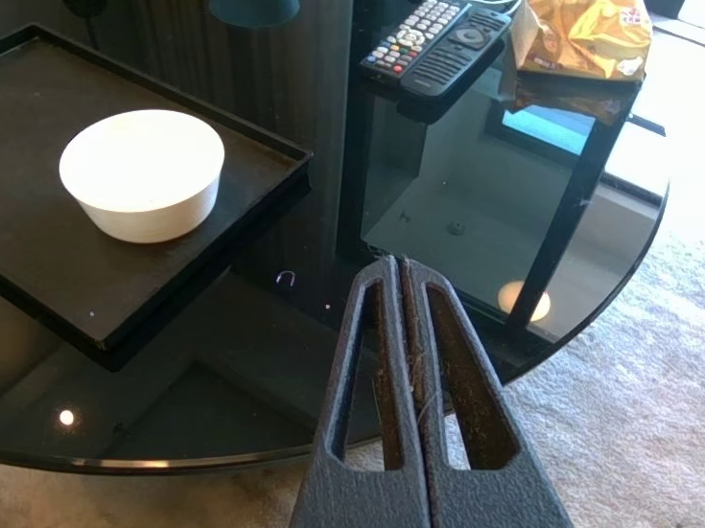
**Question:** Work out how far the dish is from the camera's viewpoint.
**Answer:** About 471 millimeters.

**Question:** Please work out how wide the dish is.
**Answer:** About 114 millimeters.

